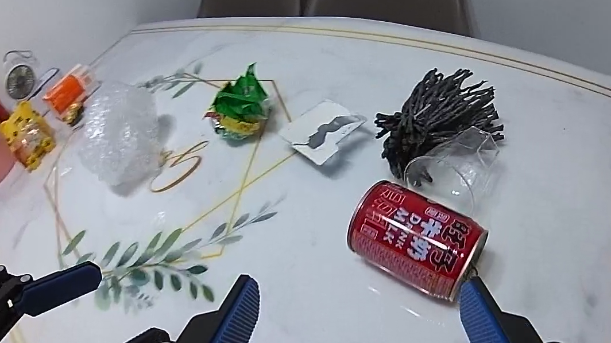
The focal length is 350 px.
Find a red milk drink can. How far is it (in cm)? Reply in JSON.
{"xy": [431, 246], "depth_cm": 22.8}
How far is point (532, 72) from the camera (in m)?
0.43
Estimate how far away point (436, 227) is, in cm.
23.3
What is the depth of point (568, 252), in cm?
26.8
